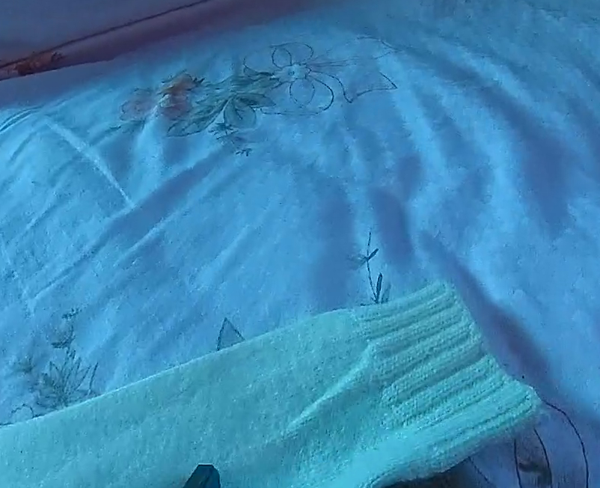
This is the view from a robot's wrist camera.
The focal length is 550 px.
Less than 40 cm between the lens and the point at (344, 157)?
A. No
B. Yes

B

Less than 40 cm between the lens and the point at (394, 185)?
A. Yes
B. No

A

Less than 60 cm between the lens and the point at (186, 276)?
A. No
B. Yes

B

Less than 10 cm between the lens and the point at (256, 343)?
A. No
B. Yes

A

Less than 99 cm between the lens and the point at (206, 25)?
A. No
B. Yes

B

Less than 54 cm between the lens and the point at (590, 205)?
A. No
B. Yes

B

